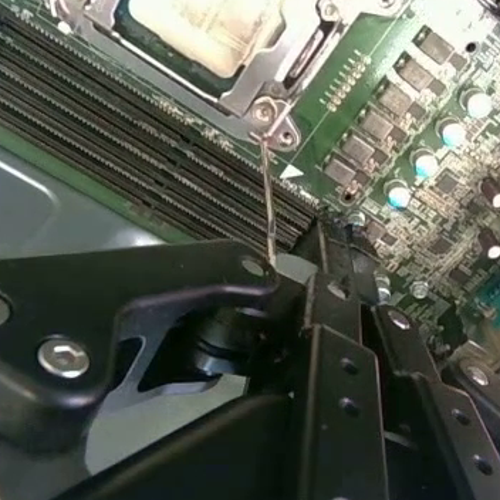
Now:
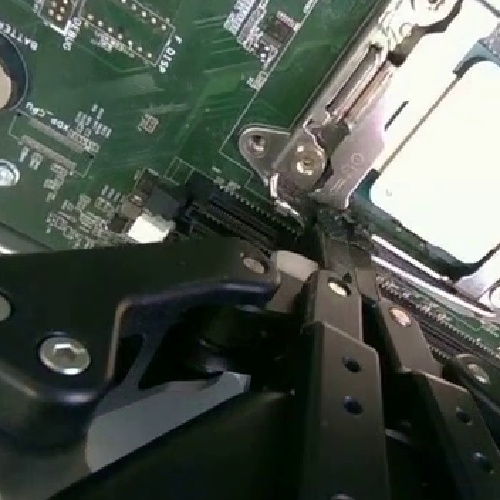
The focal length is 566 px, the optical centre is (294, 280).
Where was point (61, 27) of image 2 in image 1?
out of view
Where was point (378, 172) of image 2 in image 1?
out of view
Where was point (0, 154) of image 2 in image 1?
out of view
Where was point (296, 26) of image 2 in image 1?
out of view
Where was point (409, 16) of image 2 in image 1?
out of view
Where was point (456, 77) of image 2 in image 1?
out of view
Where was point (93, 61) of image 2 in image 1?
out of view
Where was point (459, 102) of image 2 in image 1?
out of view
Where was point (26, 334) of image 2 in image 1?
on the gripper
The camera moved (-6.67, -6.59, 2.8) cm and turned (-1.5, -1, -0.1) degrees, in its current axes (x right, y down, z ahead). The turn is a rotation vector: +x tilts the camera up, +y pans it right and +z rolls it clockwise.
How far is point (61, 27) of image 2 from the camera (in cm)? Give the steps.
Match in image 1: out of view, so can't triangulate
Estimated depth ≈ 13.0 cm
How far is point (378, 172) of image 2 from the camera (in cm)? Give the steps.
Match in image 1: out of view, so can't triangulate
Estimated depth ≈ 14.0 cm
